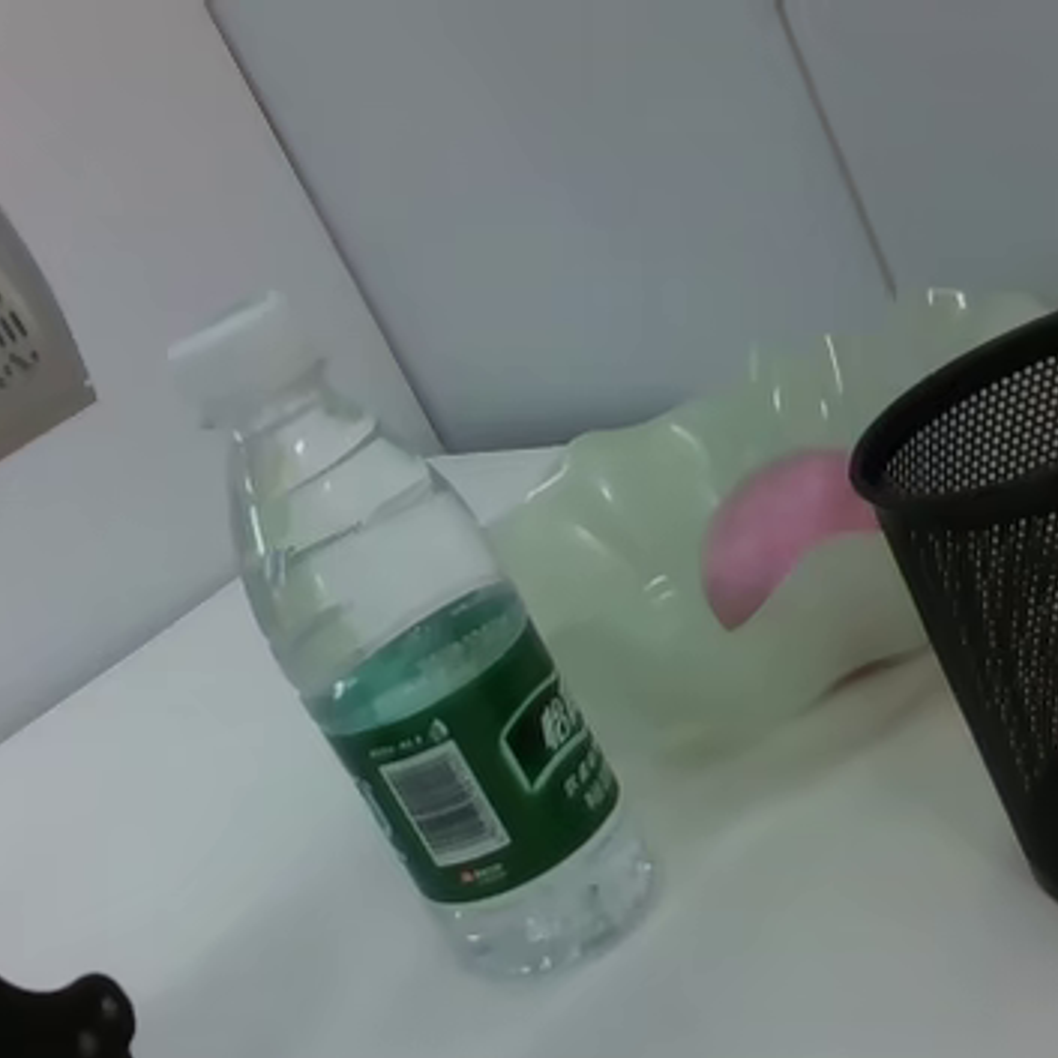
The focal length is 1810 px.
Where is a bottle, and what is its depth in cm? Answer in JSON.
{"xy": [439, 705], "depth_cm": 42.7}
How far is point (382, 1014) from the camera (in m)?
0.486
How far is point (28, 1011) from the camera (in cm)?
35.3
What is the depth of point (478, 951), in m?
0.468
